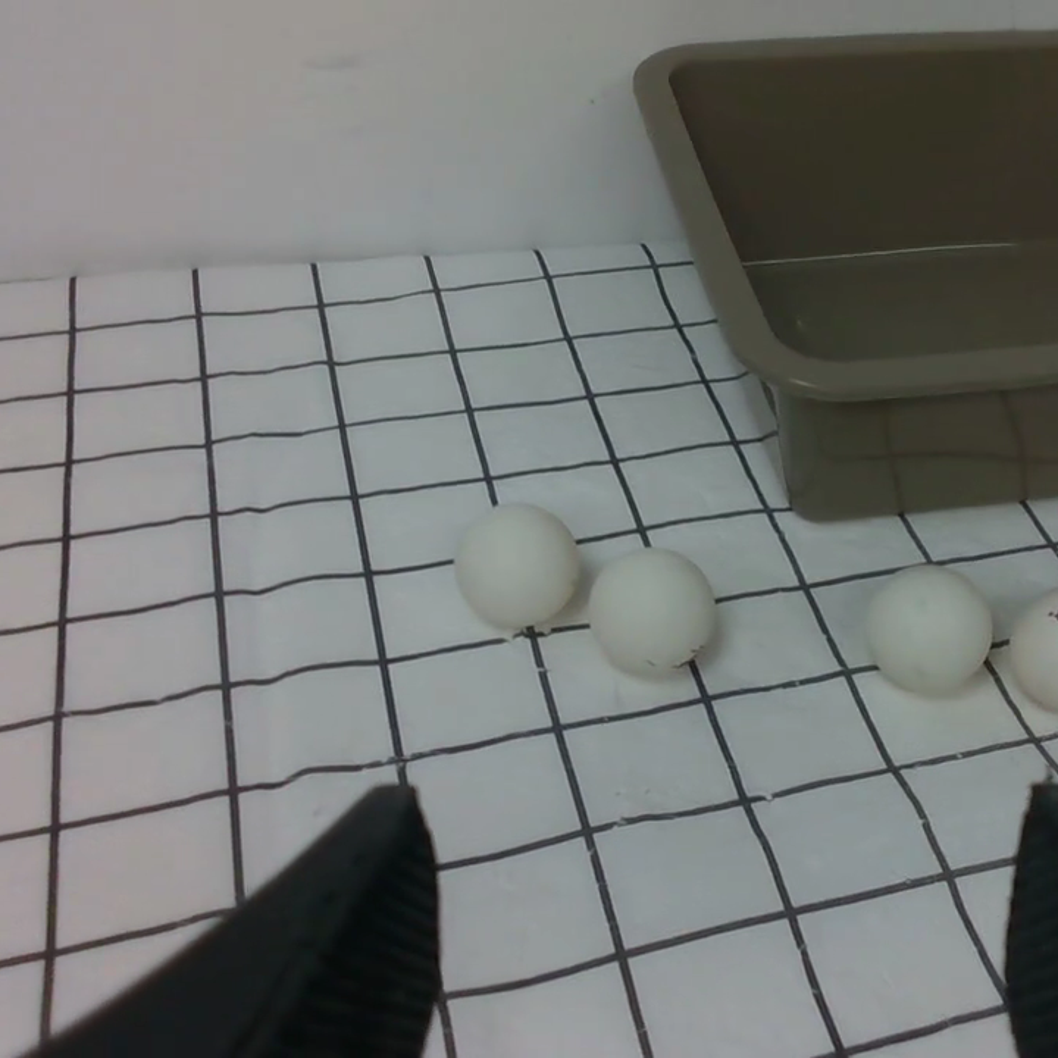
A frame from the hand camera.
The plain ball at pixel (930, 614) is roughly 1.5 inches across.
